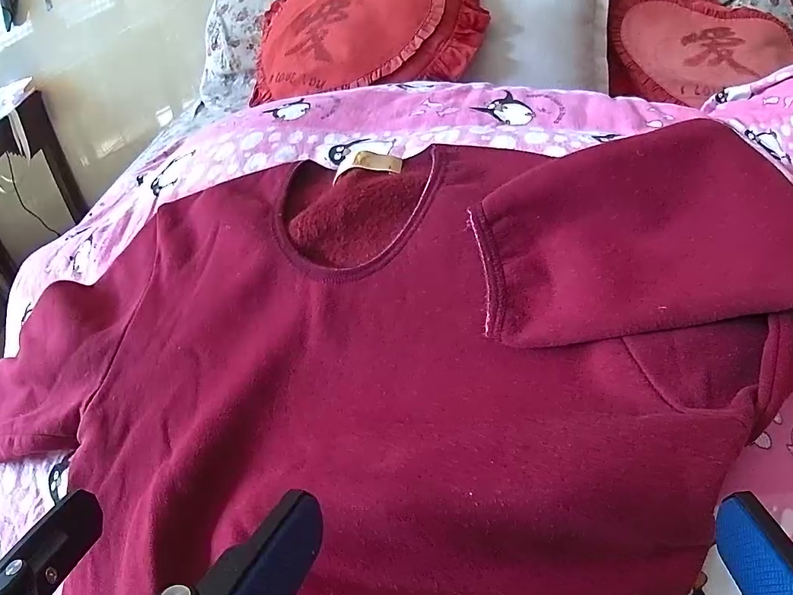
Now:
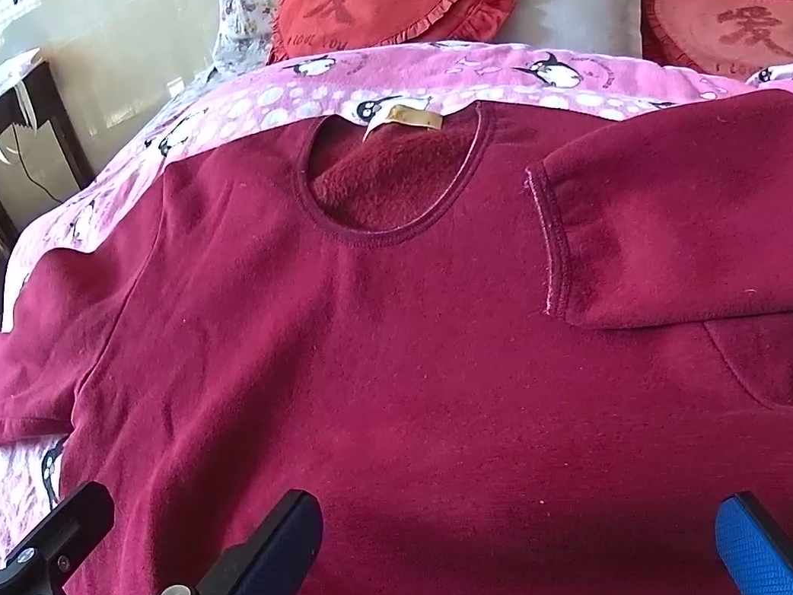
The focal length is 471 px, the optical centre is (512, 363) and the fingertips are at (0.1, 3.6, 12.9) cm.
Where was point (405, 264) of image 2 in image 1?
[366, 296]
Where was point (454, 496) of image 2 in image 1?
[401, 490]
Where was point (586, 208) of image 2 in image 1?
[519, 242]
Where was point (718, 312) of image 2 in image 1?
[632, 328]
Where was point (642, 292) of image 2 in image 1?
[566, 314]
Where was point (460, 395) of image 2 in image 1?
[411, 407]
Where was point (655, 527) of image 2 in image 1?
[572, 516]
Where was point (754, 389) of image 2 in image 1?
[669, 395]
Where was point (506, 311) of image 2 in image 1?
[451, 335]
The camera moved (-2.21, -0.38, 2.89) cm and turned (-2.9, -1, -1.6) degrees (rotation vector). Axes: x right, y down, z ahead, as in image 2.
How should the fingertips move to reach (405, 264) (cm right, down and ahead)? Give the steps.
Same point in image 1: (366, 296)
Lens distortion: too large to triangulate
Depth by eye ≈ 20.7 cm
Right of the camera ≈ -4.9 cm
Down from the camera ≈ -4.5 cm
Offset = (right, down, depth) − fingertips = (-4.9, -4.5, 20.7) − (0.1, 3.6, 12.9) = (-5.0, -8.1, 7.8) cm
Would closing now pinch that exact spot? no
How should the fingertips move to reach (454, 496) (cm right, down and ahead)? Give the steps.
Same point in image 1: (401, 490)
Lens distortion: too large to triangulate
Depth by eye ≈ 15.6 cm
Right of the camera ≈ -2.0 cm
Down from the camera ≈ 4.6 cm
Offset = (right, down, depth) − fingertips = (-2.0, 4.6, 15.6) − (0.1, 3.6, 12.9) = (-2.1, 1.0, 2.7) cm
Would closing now pinch that exact spot? no
